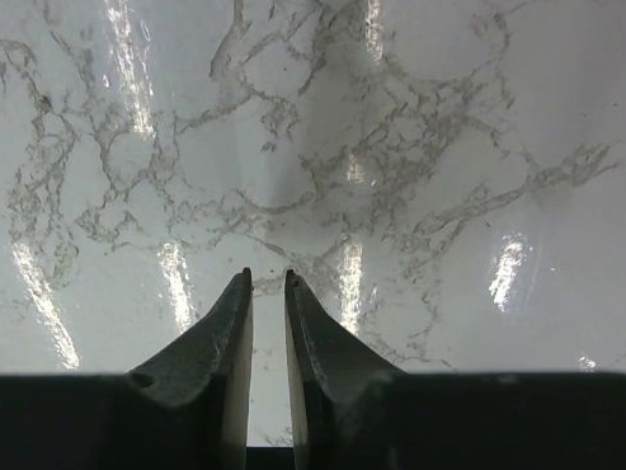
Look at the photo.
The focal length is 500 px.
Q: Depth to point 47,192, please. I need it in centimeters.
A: 15 centimeters or so.
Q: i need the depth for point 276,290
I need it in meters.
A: Close to 0.18 meters.
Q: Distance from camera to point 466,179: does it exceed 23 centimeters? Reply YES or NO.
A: NO
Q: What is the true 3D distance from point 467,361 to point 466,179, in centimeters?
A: About 9 centimeters, straight-line.
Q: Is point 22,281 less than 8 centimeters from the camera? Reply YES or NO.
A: NO
